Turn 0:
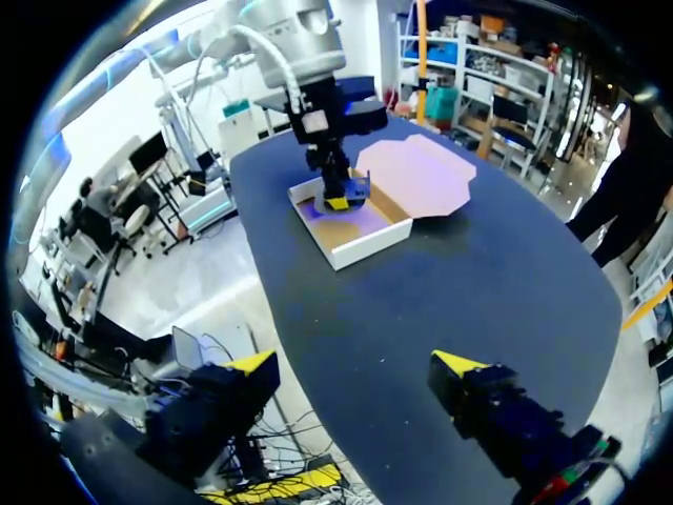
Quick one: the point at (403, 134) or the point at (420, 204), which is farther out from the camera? the point at (403, 134)
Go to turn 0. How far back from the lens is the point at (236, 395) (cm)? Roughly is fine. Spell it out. six centimetres
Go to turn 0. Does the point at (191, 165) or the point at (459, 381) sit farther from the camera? the point at (191, 165)
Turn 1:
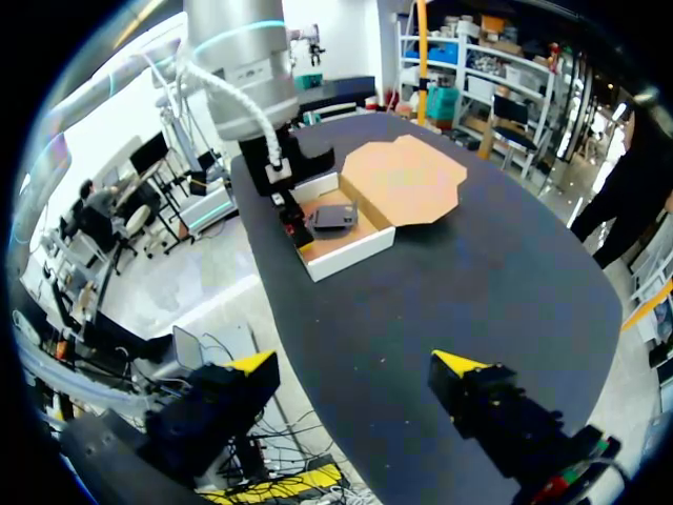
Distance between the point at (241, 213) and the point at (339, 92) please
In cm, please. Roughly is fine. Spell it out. one hundred twenty-six centimetres
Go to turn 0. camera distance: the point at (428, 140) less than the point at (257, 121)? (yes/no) yes
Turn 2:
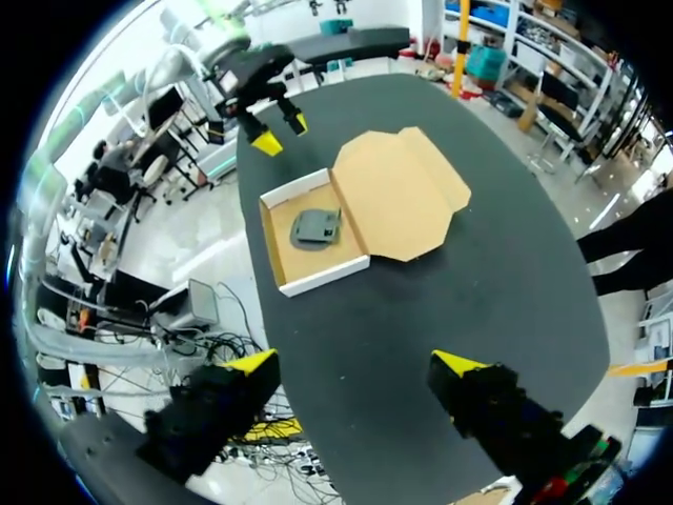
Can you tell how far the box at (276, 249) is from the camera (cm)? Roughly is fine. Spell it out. thirty-eight centimetres
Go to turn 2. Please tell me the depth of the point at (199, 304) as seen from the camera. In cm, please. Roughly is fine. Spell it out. ninety-three centimetres
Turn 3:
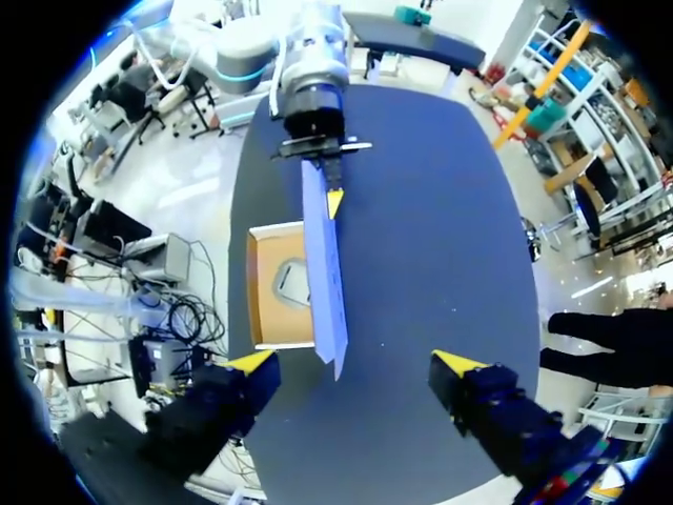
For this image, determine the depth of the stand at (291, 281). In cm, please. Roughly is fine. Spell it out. thirty-seven centimetres
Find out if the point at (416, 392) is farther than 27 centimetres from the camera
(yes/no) yes
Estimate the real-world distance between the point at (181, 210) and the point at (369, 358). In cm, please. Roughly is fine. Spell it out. one hundred fifty-five centimetres
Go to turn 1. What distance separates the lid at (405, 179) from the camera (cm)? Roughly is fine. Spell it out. thirty-seven centimetres
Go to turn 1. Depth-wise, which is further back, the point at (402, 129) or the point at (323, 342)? the point at (402, 129)
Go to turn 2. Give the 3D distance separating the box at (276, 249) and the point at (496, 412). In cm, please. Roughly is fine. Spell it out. thirty-nine centimetres
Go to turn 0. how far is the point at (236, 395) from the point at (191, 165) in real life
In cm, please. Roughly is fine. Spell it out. two hundred four centimetres
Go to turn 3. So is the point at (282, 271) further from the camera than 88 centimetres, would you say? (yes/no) no
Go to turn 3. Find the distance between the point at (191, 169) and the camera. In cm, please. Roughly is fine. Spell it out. one hundred twenty-three centimetres
